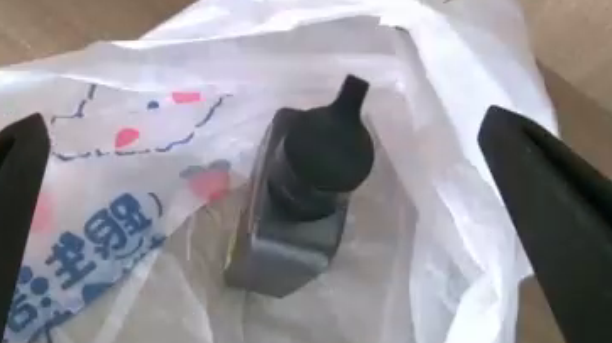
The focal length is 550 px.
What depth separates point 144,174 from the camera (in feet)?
0.933

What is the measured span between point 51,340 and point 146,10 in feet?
0.675

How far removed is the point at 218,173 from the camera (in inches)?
11.60

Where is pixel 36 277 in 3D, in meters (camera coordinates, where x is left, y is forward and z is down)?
(0.135, 0.262, 0.054)

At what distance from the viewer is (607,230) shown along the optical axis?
0.305 feet

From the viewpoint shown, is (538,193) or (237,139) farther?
(237,139)

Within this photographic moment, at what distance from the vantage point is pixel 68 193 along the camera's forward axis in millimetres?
271

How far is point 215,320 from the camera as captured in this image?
0.271m

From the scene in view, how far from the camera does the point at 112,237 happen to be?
0.905 ft

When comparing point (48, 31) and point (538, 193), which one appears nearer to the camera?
point (538, 193)

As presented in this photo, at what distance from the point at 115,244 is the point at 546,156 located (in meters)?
0.222

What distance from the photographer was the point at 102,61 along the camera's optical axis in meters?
0.216

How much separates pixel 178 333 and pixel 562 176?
21.0 centimetres

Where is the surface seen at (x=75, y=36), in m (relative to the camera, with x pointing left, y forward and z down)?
(0.142, 0.321, -0.084)

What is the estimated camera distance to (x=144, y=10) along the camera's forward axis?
340 millimetres

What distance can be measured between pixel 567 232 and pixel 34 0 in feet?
1.077

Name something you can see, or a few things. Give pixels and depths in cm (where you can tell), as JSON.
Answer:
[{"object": "bag", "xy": [102, 244], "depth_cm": 27.4}, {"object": "black cap", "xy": [296, 200]}]
